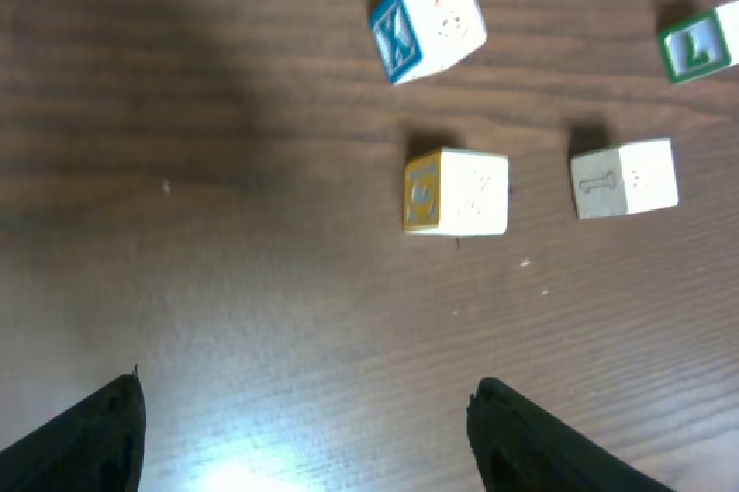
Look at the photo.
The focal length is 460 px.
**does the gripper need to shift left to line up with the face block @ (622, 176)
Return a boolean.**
false

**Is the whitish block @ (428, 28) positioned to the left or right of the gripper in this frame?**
right

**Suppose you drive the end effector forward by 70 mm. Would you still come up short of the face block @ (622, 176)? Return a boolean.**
true

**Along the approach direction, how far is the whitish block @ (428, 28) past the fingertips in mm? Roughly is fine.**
123 mm

